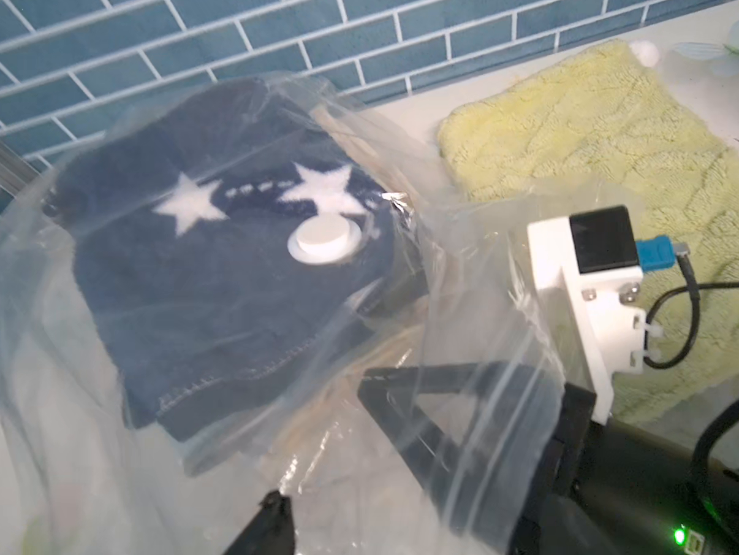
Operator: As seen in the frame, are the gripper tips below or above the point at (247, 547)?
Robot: In the frame, the gripper tips are above the point at (247, 547).
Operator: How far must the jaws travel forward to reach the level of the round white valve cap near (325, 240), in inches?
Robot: 8.6 in along the approach axis.
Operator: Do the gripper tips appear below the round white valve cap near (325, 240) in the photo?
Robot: Yes.
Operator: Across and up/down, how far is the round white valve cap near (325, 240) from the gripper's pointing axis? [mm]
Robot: Move 67 mm left and 29 mm down.
